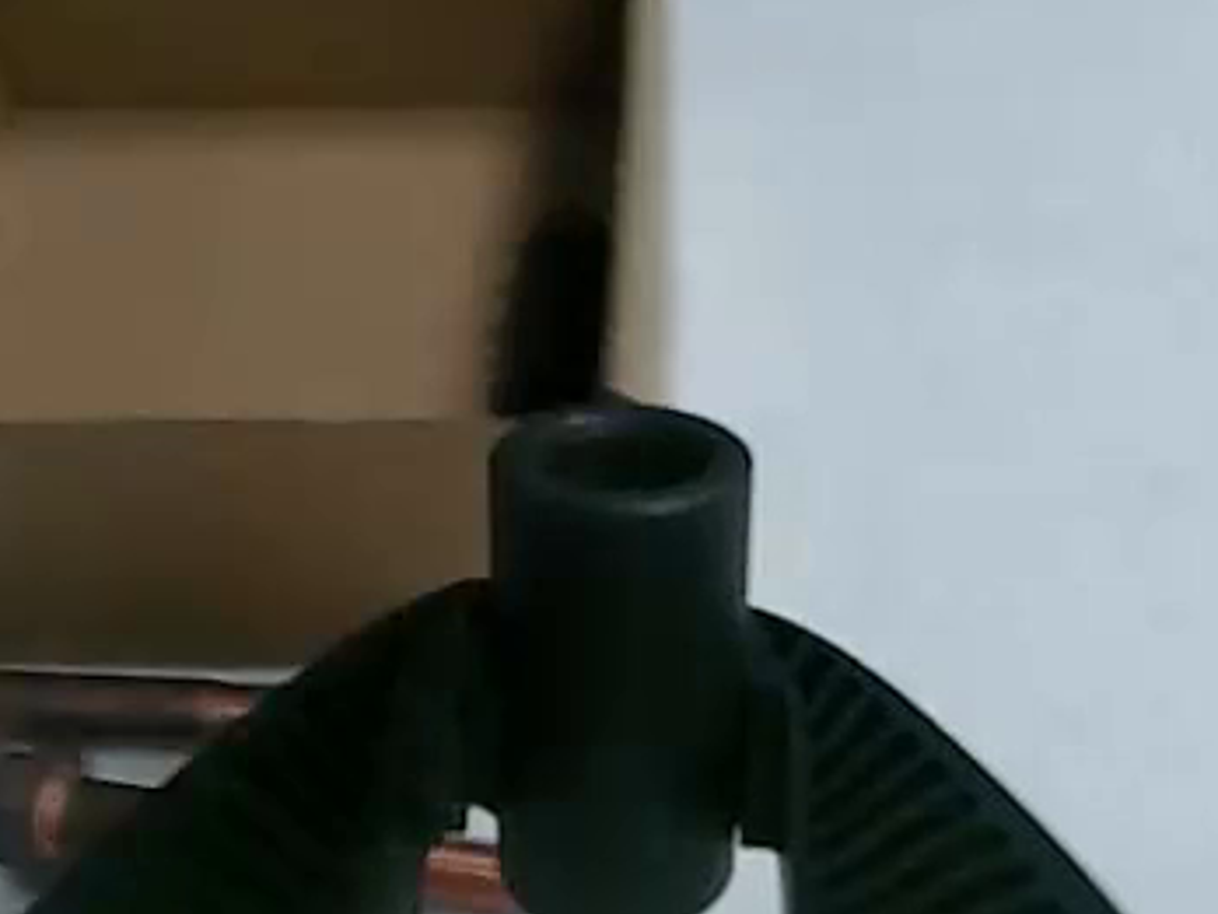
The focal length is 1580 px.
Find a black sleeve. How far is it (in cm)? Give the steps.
Location: (614, 621)
Edge pixels: (491, 668), (754, 668)
Size in pixels = 754 - 491 = 263 px
Actual size ≈ 2.0 cm
Depth = focal length * actual size / size in pixels = 1580 * 2.0 / 263 = 12.0 cm
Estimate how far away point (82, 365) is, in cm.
27.2
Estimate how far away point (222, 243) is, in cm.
29.3
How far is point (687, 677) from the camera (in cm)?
11.6
